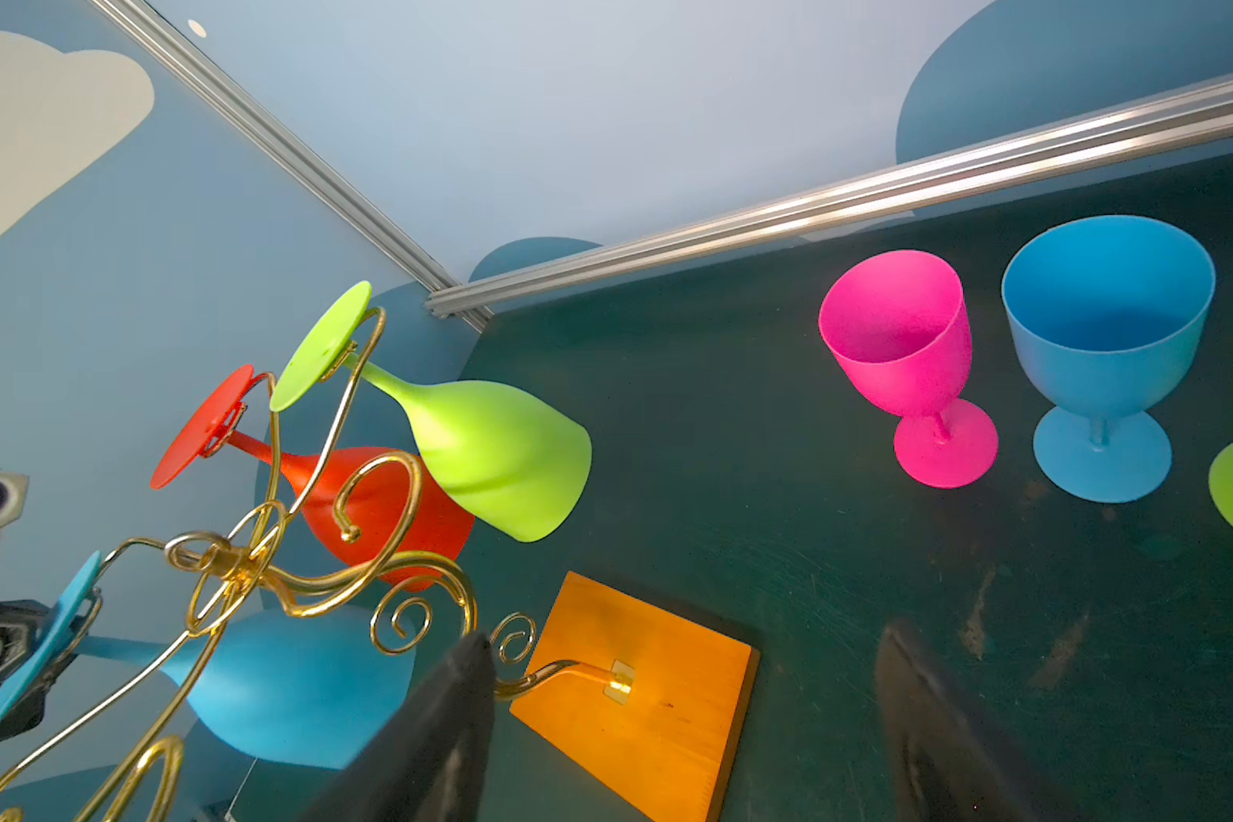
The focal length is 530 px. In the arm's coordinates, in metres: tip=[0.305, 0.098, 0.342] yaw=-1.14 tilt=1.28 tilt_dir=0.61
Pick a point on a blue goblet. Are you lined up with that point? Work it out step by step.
Blue goblet: pixel (1111, 281)
Spot straight below the gripper: (962, 810)
Offset right in the picture: about 0.171 m
Offset up in the picture: about 0.201 m
Picture right, in the arm's axes = (cos(yaw), sin(yaw)) = (cos(-1.14), sin(-1.14)) = (0.418, -0.909)
Picture up, in the arm's axes = (-sin(yaw), cos(yaw)) = (0.909, 0.418)
Move = offset right * picture right + offset up * picture up = 0.171 * (0.418, -0.909) + 0.201 * (0.909, 0.418) = (0.254, -0.071) m
Target = tip + move = (0.305, 0.098) + (0.254, -0.071) = (0.559, 0.027) m
Distance to move = sqrt(0.254^2 + (-0.071)^2) = 0.264 m
Lined up (within 0.02 m)? 0.264 >= 0.02, so no
